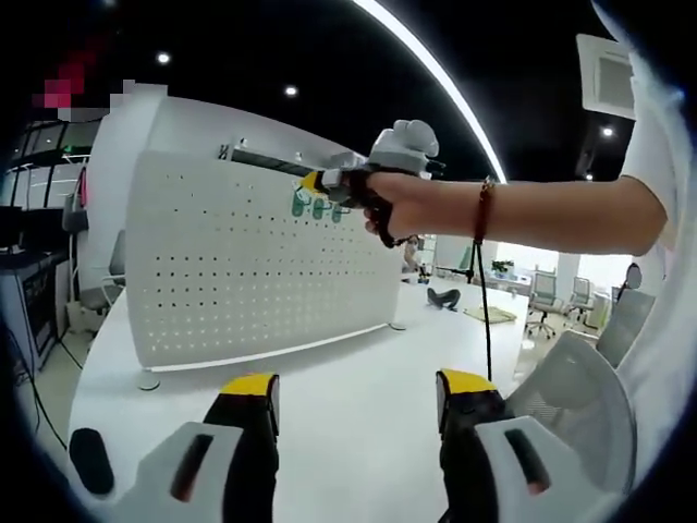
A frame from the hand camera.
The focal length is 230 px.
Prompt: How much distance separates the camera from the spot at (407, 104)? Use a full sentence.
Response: Looking through the camera, the spot at (407, 104) is about 255 cm away.

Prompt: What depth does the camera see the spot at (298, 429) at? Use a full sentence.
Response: Looking through the camera, the spot at (298, 429) is about 25 cm away.

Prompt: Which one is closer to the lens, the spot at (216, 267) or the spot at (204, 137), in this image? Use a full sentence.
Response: Of the spot at (216, 267) and the spot at (204, 137), the one in front from the camera's view is the spot at (216, 267).

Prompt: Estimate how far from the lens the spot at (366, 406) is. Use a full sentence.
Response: The range from the camera to the spot at (366, 406) is 33 cm.

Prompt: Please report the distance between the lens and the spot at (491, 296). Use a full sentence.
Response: The spot at (491, 296) lies at roughly 143 cm from the camera.

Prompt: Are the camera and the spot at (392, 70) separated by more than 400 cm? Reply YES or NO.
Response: NO

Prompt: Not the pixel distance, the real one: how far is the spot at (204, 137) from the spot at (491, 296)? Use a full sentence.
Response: The distance separating the spot at (204, 137) and the spot at (491, 296) is roughly 326 cm.

